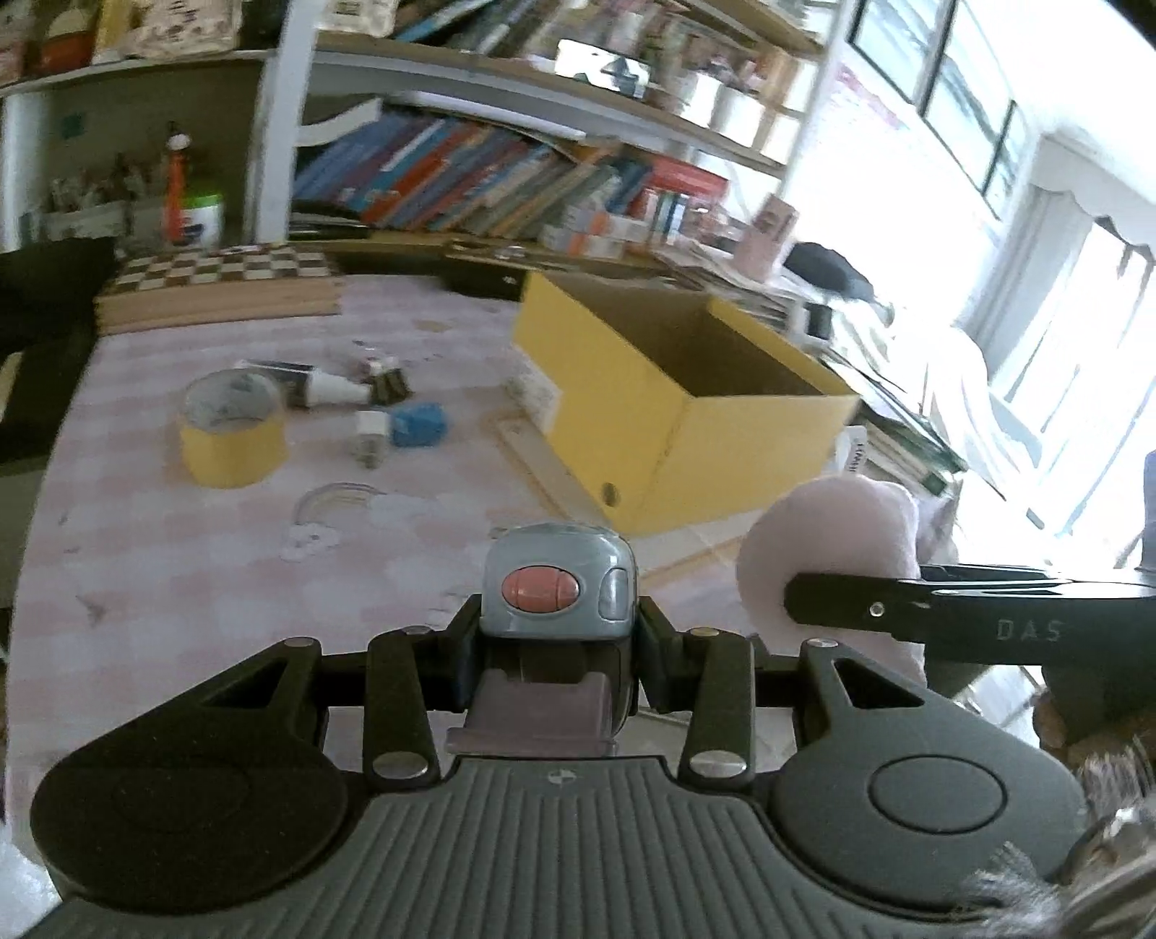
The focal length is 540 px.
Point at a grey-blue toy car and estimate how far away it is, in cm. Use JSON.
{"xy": [558, 591], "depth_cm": 11.3}
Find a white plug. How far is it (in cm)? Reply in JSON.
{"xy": [372, 425], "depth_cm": 36.1}
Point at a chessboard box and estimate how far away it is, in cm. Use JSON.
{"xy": [217, 286], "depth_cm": 45.0}
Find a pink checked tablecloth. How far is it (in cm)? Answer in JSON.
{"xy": [181, 564], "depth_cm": 25.4}
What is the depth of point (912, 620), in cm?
13.5
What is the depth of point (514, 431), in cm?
45.0
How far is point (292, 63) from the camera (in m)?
0.43
